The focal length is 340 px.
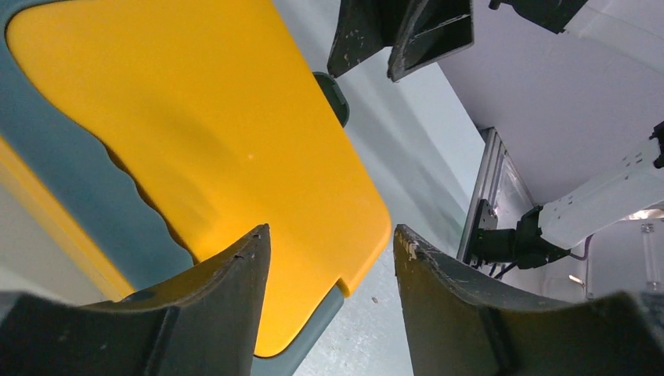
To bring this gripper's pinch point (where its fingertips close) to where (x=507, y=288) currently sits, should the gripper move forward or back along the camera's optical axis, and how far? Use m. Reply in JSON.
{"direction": "back", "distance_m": 0.070}

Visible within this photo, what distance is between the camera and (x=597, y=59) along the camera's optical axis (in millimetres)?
607

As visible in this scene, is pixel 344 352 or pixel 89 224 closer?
pixel 89 224

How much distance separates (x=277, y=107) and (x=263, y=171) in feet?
0.131

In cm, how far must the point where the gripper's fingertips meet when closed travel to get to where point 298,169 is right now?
6.0

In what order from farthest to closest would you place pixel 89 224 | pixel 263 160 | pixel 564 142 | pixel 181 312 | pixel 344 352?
1. pixel 564 142
2. pixel 344 352
3. pixel 263 160
4. pixel 89 224
5. pixel 181 312

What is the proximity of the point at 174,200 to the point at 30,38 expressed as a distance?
7.8cm

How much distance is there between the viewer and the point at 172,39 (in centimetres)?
15.9

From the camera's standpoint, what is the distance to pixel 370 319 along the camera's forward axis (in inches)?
16.77

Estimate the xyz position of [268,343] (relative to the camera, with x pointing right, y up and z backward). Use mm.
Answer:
(-32, -77, -166)

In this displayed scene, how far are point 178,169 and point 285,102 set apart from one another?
0.251 ft

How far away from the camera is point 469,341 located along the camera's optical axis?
65mm

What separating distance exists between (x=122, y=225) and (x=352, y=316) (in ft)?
1.069

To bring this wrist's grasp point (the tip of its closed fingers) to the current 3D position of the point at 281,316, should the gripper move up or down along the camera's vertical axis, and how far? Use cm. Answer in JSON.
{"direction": "down", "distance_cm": 4.6}

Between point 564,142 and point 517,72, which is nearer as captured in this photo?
point 517,72

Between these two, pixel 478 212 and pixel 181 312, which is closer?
pixel 181 312

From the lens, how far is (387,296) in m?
0.455

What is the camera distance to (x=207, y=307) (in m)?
0.075

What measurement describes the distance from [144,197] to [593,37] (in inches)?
14.89

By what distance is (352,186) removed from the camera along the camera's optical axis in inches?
8.86

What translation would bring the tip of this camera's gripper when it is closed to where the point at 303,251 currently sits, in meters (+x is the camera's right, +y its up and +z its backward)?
(-0.016, -0.016, -0.040)

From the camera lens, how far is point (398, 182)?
511mm

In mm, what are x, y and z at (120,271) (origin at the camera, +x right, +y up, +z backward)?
(-83, -32, -130)

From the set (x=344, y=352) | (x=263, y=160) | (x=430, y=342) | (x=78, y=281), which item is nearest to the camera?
(x=430, y=342)

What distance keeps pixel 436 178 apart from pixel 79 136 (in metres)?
0.538

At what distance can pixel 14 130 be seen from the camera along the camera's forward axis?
11.7 centimetres

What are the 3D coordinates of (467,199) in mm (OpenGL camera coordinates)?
(263, -21, -662)
